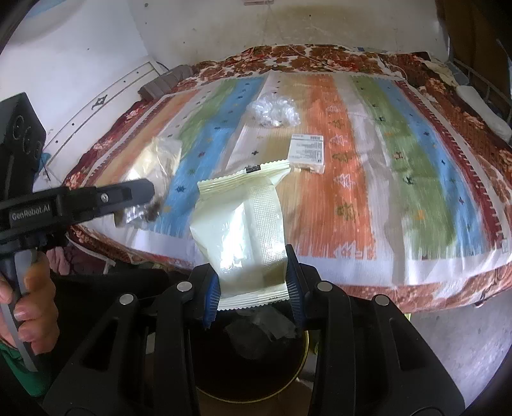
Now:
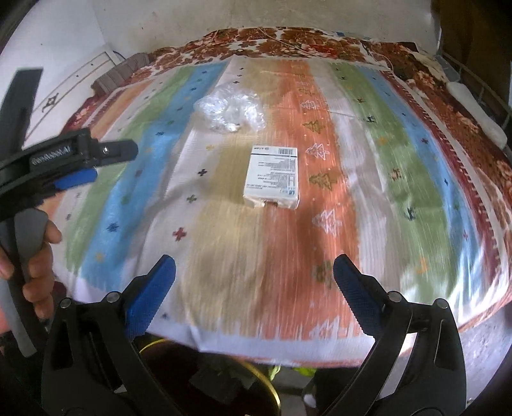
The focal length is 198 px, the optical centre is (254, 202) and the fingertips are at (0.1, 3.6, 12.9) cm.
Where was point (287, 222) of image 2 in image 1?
[316, 181]
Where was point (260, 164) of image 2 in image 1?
[297, 144]
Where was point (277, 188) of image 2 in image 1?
[309, 158]
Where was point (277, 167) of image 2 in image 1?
[309, 146]
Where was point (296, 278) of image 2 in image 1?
[323, 213]
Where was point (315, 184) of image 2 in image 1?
[336, 159]
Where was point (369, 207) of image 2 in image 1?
[376, 175]
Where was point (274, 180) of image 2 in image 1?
[307, 154]
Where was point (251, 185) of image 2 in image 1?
[292, 156]
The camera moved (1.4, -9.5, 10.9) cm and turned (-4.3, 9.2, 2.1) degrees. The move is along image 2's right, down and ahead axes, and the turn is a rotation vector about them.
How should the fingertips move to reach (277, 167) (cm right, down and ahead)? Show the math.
Match in image 1: (309, 146)
Lens distortion: too large to triangulate
Depth ≈ 27.4 cm
Right of the camera ≈ 3.3 cm
Down from the camera ≈ -5.0 cm
From the fingertips = (right, down, depth) − fingertips = (3.3, -5.0, 27.4) − (0.1, 3.6, 12.9) = (3.2, -8.6, 14.5) cm
Between the fingers? no
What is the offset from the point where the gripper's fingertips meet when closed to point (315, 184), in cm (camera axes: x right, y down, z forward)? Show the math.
Match in image 1: (336, 159)
Lens distortion: too large to triangulate
Depth ≈ 27.8 cm
Right of the camera ≈ 8.9 cm
Down from the camera ≈ -2.6 cm
From the fingertips = (right, down, depth) − fingertips = (8.9, -2.6, 27.8) − (0.1, 3.6, 12.9) = (8.8, -6.2, 14.9) cm
Between the fingers? no
